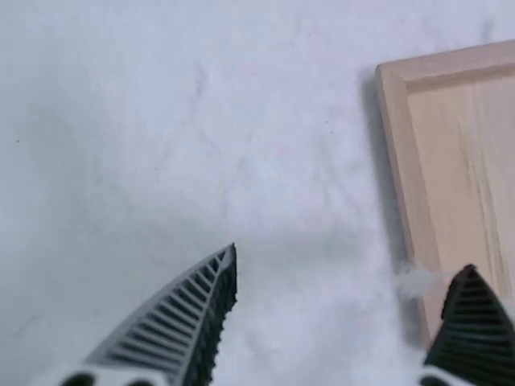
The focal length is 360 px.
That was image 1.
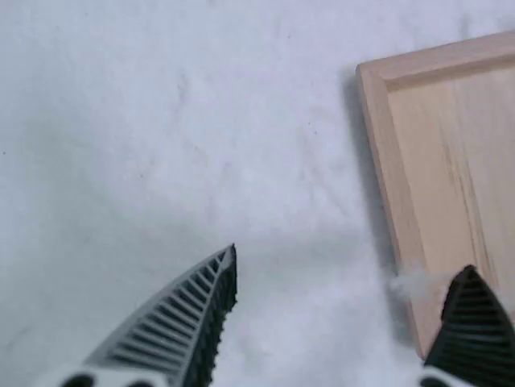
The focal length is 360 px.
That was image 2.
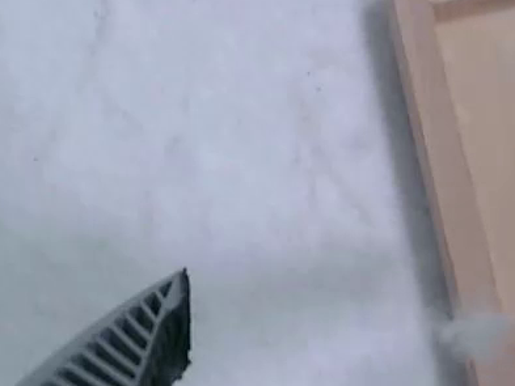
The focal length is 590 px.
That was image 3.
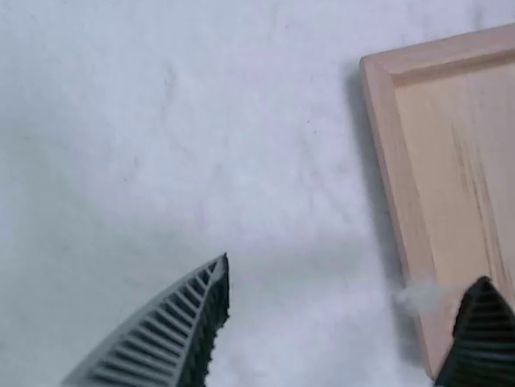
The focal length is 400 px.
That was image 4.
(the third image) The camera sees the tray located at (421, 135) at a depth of 0.14 m.
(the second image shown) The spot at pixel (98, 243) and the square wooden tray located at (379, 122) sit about 0.13 m from each other.
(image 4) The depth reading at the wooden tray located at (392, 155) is 0.14 m.
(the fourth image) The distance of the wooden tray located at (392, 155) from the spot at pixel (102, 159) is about 0.11 m.
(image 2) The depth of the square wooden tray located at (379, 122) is 0.14 m.
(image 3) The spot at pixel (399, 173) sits 0.15 m from the camera.
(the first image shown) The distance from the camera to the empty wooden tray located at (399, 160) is 0.14 m.
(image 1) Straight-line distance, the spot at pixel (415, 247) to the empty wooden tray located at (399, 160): 0.03 m.
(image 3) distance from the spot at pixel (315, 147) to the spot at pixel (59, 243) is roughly 0.07 m
